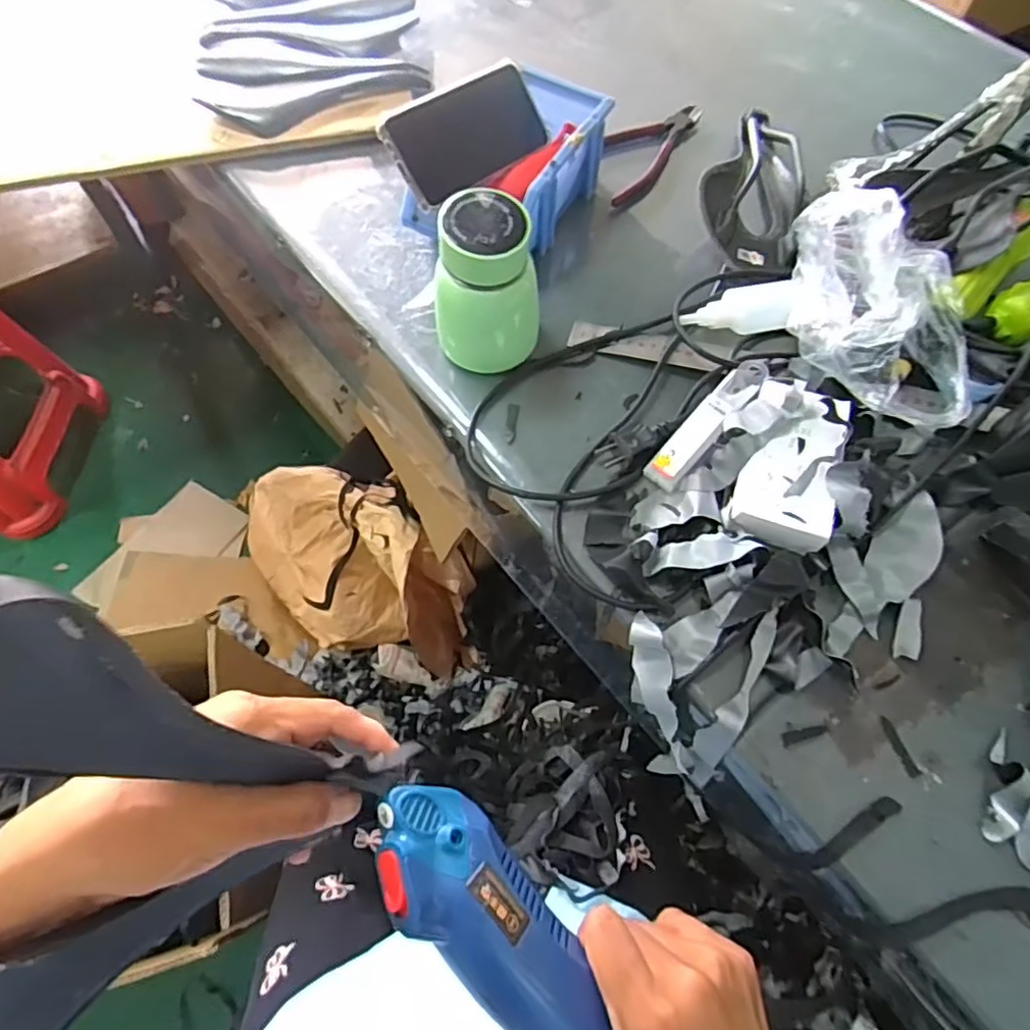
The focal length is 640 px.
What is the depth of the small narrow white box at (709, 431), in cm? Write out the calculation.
Edges: (761, 362), (655, 484)
Physical span ≈ 12.1 cm
Apparent span = √((761 - 655)² + (484 - 362)²) = 162 px
Distance from the camera = focal length × physical span / apparent span = 640 × 12.1 / 162 = 47.8 cm
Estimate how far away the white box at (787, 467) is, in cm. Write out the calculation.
Edges: (801, 384), (771, 546)
Physical span ≈ 11.7 cm
Apparent span = √((801 - 771)² + (546 - 384)²) = 165 px
Distance from the camera = focal length × physical span / apparent span = 640 × 11.7 / 165 = 45.4 cm
